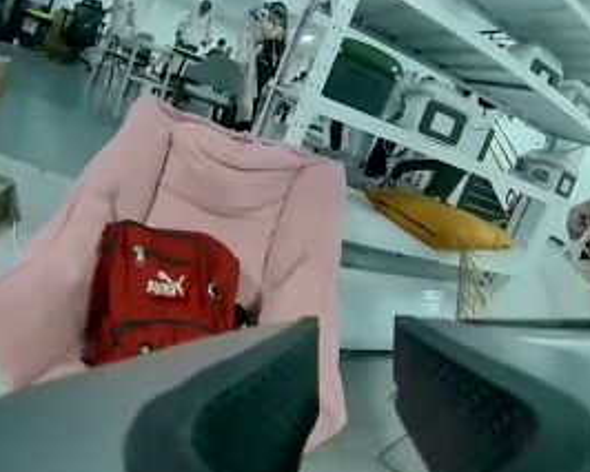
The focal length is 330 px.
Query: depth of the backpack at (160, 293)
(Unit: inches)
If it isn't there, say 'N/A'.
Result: The z-distance from the camera to the backpack at (160, 293) is 25.1 in.
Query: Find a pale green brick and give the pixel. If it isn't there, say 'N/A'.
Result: N/A
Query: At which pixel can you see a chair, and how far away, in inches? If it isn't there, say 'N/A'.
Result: (225, 191), 34.1 in
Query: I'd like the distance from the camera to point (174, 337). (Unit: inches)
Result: Along the camera's viewing axis, point (174, 337) is 23.9 in out.
